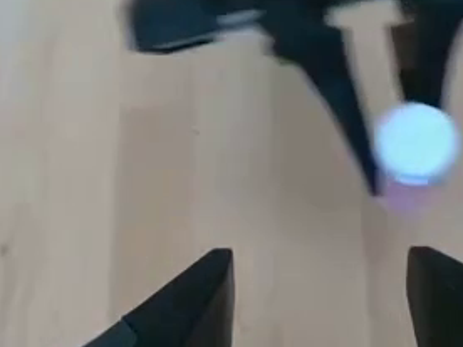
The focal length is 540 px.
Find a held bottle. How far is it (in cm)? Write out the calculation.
Position in the image: (418, 146)
Edge pixels: (417, 103), (417, 188)
Span in pixels = 188 - 103 = 85 px
Physical span: about 3.0 cm
Depth = focal length * physical span / span in pixels = 540 * 3.0 / 85 = 19.1 cm
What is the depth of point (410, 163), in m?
0.18
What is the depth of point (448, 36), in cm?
20.5
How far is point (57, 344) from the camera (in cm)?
29.2
